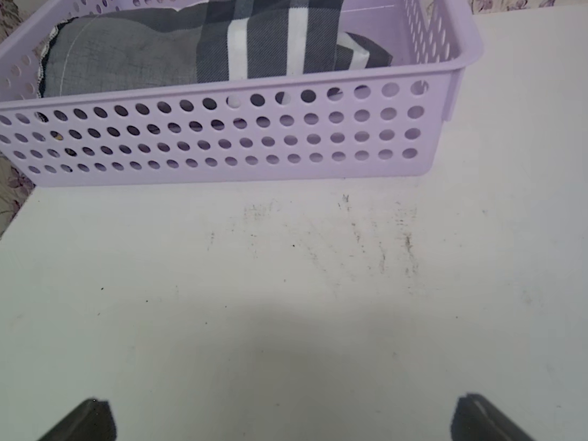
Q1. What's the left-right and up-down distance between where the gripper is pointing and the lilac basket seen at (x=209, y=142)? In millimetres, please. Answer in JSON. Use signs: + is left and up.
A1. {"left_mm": 50, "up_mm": 18}

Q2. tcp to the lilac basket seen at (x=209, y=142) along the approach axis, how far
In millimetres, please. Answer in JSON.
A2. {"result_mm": 166}

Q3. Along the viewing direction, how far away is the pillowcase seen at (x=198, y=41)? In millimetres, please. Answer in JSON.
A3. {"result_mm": 264}

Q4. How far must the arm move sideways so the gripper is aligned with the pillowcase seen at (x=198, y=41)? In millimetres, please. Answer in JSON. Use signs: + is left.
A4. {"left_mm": 64}

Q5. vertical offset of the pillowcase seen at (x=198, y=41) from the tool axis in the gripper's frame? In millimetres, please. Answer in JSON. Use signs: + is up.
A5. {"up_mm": 71}

